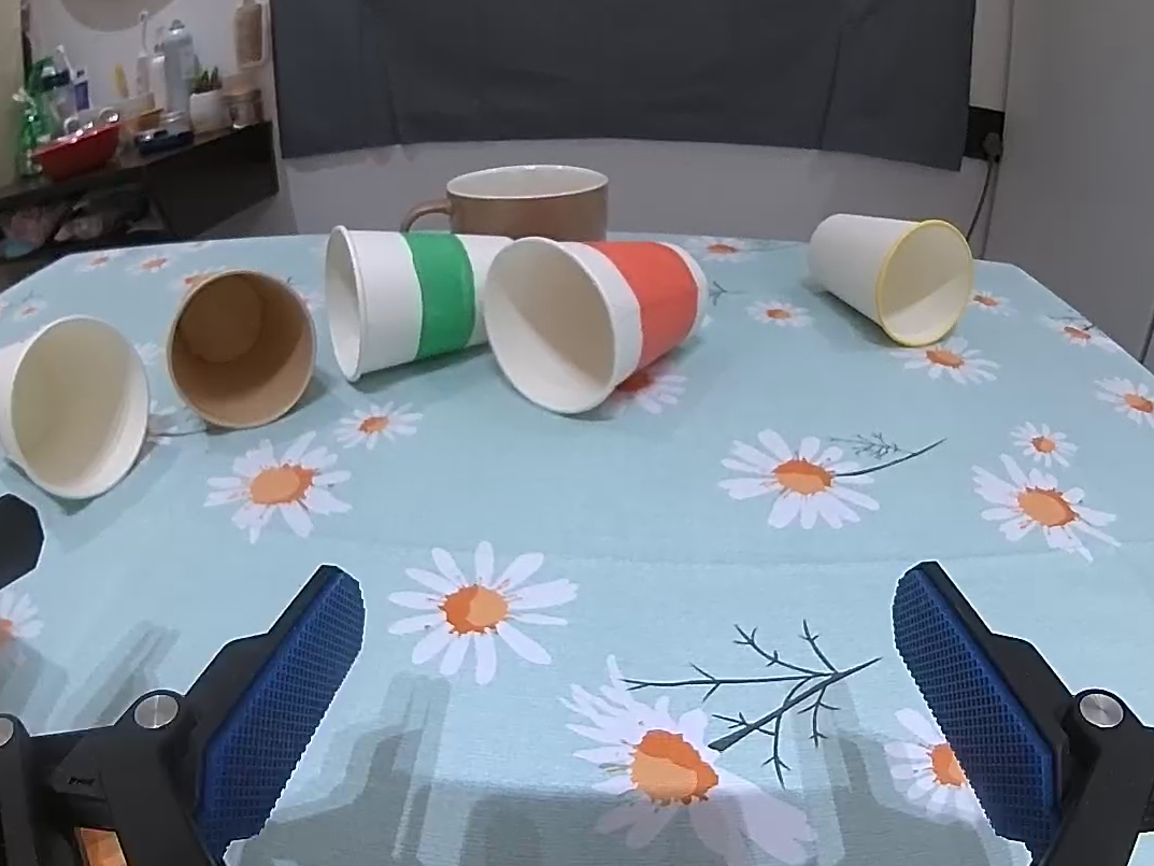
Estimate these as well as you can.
Question: Which way would you flick the small white cup located at (905, 273), left or right from the camera's view, to shrink its gap to the orange-banded paper cup located at (577, 317)?
Answer: left

Question: If an outpainting tool extended the scene outward past the small white cup located at (905, 273), away from the orange-banded paper cup located at (577, 317), which border would grow, right or left?
Answer: right

